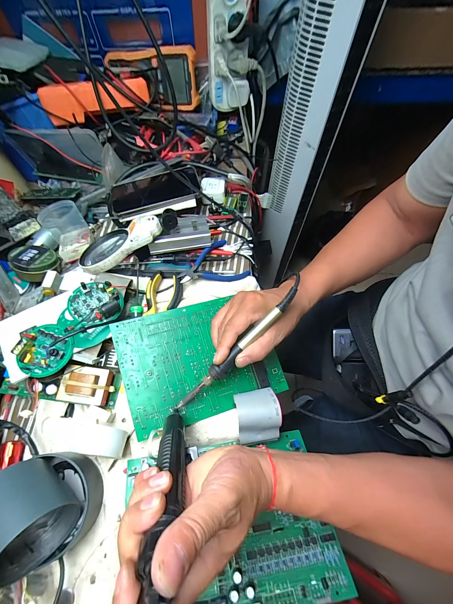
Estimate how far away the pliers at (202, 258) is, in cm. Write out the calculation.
Opposite edges: (179, 276), (246, 276)
Physical size parallel to the image plane ≈ 10.9 cm
Size in pixels = 246 − 179 = 67 px
Focal length ≈ 240 px
Distance = focal length × physical size ÷ size in pixels = 240 × 10.9 ÷ 67 = 39.0 cm
